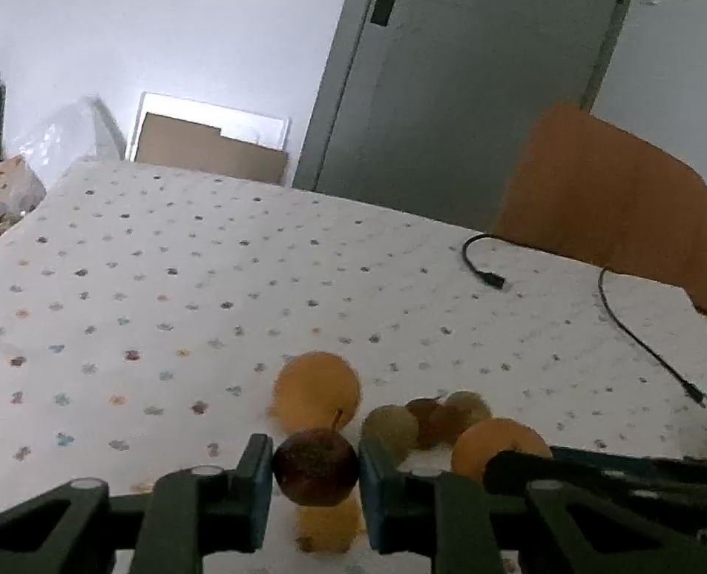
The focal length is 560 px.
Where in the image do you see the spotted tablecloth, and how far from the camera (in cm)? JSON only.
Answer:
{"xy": [148, 334], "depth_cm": 26.6}

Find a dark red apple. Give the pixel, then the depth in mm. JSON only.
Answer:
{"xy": [316, 464], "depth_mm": 133}

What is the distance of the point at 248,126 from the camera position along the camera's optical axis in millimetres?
1597

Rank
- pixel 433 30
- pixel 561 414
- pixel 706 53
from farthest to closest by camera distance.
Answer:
pixel 433 30
pixel 706 53
pixel 561 414

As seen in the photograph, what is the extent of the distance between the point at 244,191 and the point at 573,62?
155.2 centimetres

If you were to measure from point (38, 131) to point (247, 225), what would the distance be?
4.212 ft

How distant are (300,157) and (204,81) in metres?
0.380

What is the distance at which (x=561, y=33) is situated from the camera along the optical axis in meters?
1.560

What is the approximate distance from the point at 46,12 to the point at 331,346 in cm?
161.5

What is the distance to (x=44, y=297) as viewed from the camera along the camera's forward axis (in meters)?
0.263

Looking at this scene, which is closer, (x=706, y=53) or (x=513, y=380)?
(x=513, y=380)

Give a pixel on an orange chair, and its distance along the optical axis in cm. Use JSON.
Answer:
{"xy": [622, 201], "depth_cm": 79.0}

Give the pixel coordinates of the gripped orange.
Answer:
(496, 443)

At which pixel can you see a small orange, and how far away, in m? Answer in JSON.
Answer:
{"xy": [329, 529], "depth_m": 0.185}

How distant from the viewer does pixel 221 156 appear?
156.6 centimetres

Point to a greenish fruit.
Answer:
(390, 427)

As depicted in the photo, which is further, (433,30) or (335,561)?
(433,30)

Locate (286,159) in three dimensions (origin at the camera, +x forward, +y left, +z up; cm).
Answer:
(164.9, 20.0, 38.8)

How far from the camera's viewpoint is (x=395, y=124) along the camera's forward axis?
1.658 metres

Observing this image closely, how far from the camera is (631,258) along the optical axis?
2.644 ft

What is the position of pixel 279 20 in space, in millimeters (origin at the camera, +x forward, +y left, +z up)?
(1474, 206, 781)

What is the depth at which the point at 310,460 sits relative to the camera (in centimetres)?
13.4

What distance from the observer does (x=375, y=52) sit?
1541 millimetres
